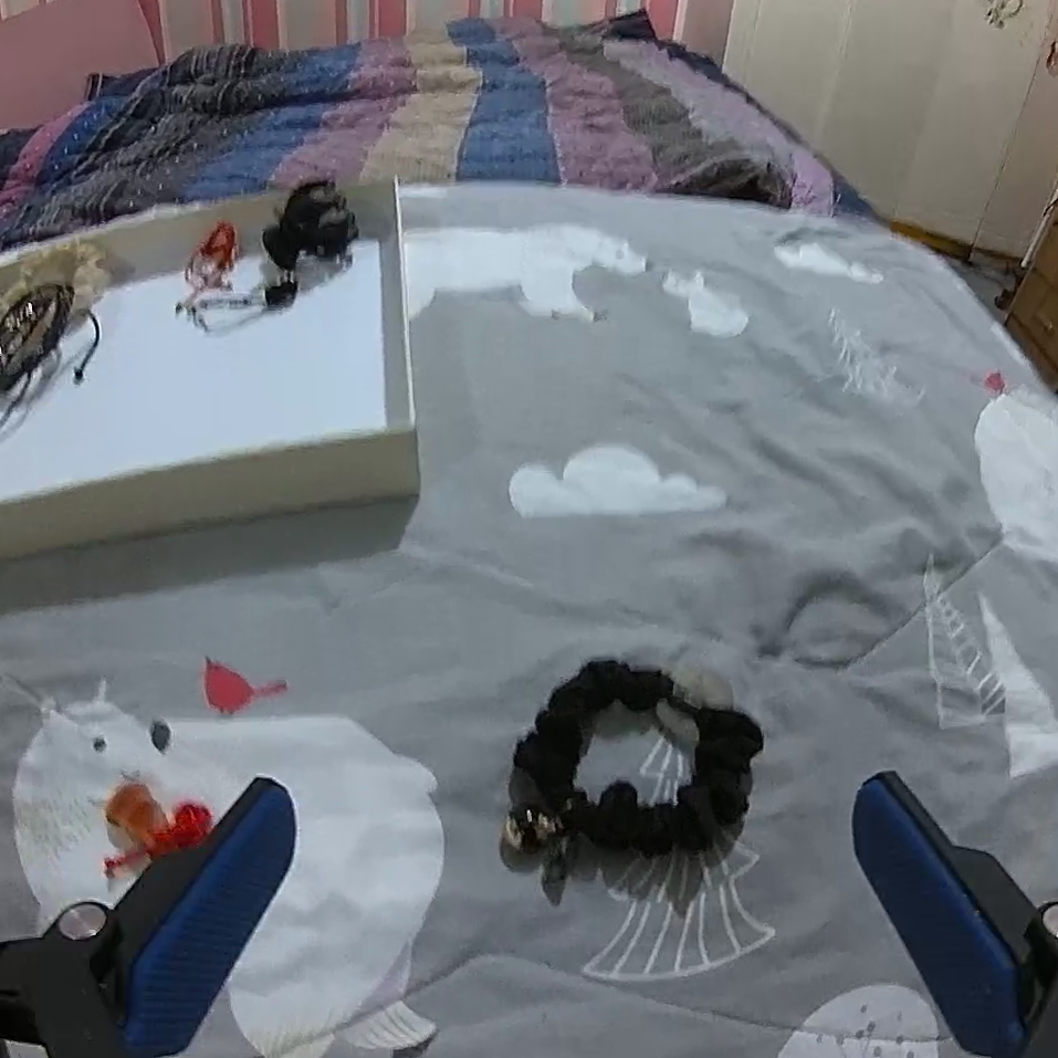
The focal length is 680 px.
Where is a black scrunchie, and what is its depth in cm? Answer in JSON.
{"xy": [706, 808], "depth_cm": 17.3}
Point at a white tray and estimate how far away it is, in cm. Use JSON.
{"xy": [245, 414], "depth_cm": 26.8}
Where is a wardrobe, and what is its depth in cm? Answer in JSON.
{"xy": [940, 100], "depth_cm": 173.8}
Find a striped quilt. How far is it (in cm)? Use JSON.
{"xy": [515, 100], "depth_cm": 120.4}
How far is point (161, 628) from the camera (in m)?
0.20
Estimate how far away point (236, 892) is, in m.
0.08
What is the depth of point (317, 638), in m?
0.21
